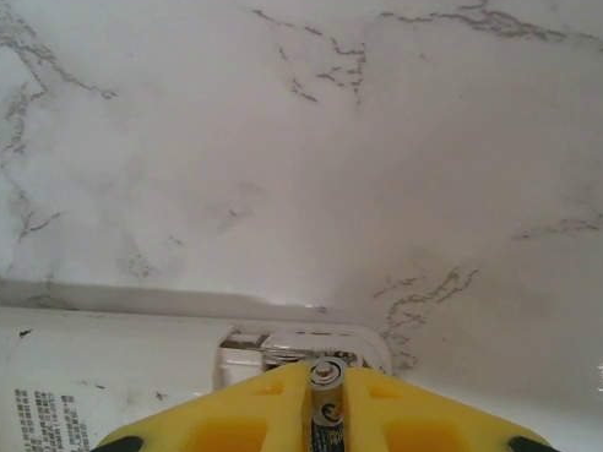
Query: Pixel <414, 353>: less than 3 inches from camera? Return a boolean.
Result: False
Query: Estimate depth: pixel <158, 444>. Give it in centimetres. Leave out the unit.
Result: 6.4
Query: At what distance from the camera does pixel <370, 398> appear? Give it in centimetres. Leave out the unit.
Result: 7.6
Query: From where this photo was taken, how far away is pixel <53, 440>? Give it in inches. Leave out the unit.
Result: 4.9
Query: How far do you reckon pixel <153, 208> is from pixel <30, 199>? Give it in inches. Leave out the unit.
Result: 1.6
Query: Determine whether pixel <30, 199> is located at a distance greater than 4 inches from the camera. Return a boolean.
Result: True
